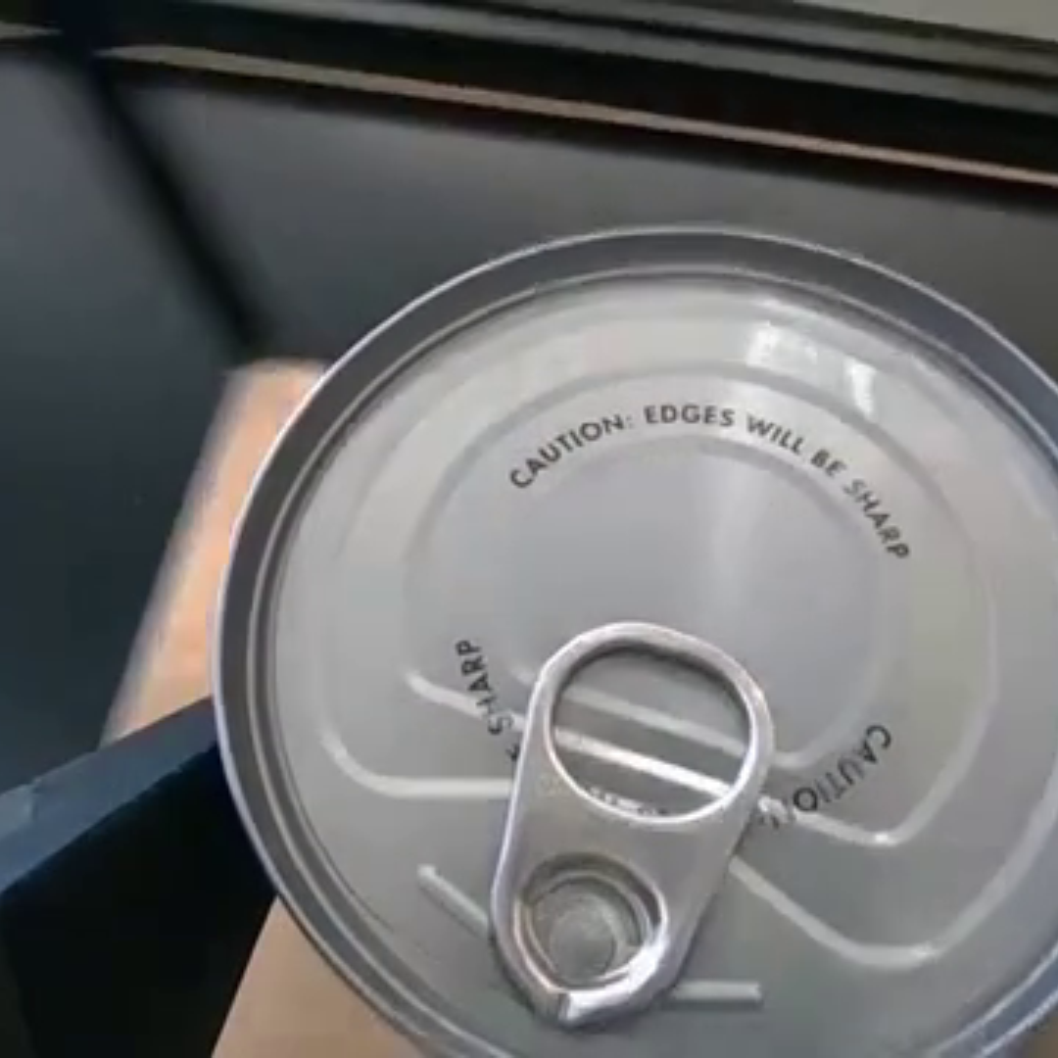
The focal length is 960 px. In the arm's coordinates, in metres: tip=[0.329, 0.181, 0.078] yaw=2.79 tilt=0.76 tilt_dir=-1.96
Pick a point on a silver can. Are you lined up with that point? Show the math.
Silver can: pixel (703, 706)
Spot straight below the gripper: (678, 703)
Gap right in the picture ≈ -0.001 m
Gap up in the picture ≈ -0.007 m
Picture right, in the arm's axes = (cos(yaw), sin(yaw)) = (cos(2.79), sin(2.79)) = (-0.939, 0.344)
Picture up, in the arm's axes = (-sin(yaw), cos(yaw)) = (-0.344, -0.939)
Move = gap right × picture right + gap up × picture up = -0.001 × (-0.939, 0.344) + (-0.007) × (-0.344, -0.939) = (0.003, 0.006) m
New position = tip + move = (0.329, 0.181) + (0.003, 0.006) = (0.332, 0.187) m
Distance to move = √(0.003² + 0.006²) = 0.007 m
Lined up (within 0.02 m)? 0.007 < 0.02, so yes
